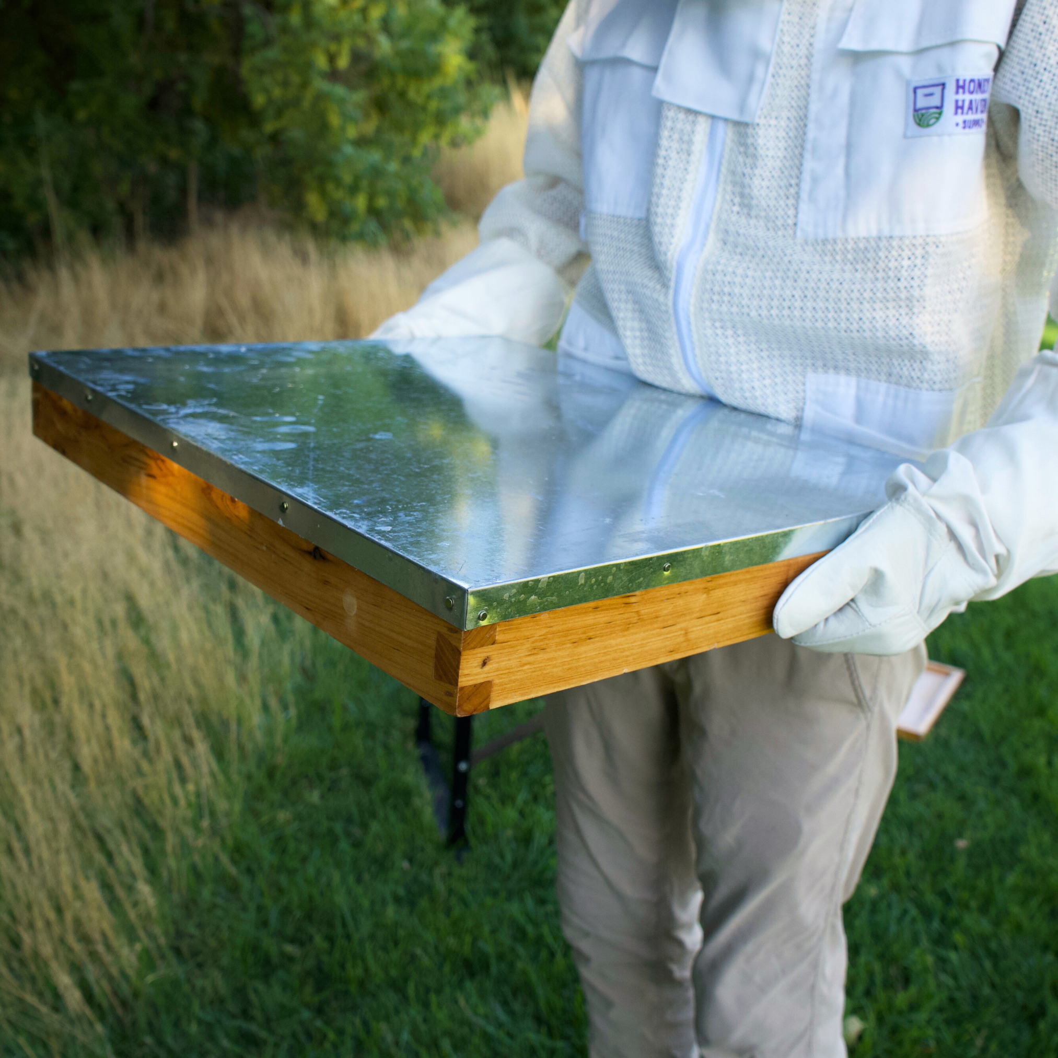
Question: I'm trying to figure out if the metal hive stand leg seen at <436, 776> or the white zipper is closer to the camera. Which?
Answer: white zipper

